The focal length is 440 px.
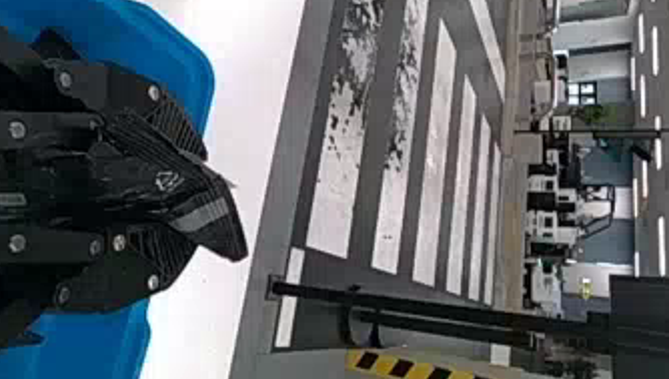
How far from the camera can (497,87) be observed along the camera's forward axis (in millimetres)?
6122

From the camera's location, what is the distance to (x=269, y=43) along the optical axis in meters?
0.525

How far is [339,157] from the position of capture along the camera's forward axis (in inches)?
87.06

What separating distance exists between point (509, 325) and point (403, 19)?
226.8 centimetres

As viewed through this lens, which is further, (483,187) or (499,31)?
(499,31)

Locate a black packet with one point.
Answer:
(213, 209)

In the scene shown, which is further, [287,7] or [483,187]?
[483,187]

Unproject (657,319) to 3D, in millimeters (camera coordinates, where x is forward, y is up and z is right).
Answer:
(1168, -357, 887)

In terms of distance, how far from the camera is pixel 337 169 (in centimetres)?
220.1

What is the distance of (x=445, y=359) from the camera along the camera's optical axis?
2.338 m

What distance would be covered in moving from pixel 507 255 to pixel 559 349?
5.809 meters

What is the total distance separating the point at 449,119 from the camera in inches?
154.92

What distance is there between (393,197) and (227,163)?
2426 millimetres

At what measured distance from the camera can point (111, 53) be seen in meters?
0.320

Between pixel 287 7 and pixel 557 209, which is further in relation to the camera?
pixel 557 209

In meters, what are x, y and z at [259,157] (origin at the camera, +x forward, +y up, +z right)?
(0.512, 0.038, -0.088)

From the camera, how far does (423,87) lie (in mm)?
3294

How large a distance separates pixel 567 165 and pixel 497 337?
27.510 feet
